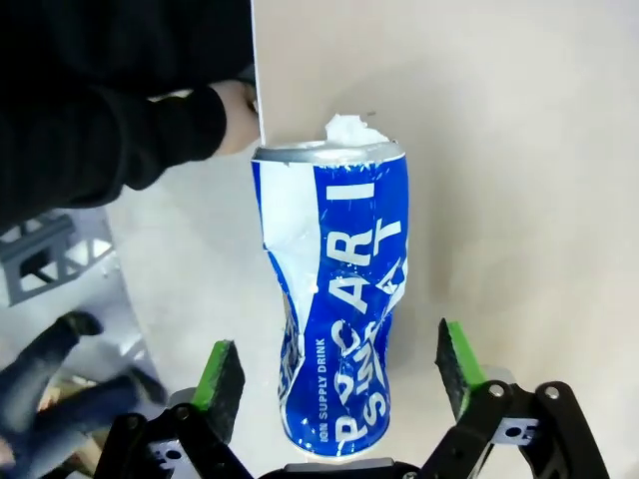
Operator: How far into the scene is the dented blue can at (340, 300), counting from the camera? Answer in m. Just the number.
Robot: 0.118
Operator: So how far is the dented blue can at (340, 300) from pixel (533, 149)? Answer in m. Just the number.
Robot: 0.096
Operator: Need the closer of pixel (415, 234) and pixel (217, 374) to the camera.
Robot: pixel (217, 374)
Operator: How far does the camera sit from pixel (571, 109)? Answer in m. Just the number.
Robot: 0.113
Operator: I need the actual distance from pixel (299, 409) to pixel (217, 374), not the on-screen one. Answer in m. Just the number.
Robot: 0.038
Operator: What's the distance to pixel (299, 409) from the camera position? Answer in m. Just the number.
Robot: 0.132
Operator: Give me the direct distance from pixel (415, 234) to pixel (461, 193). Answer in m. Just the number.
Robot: 0.025
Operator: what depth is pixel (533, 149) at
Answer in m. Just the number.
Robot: 0.123
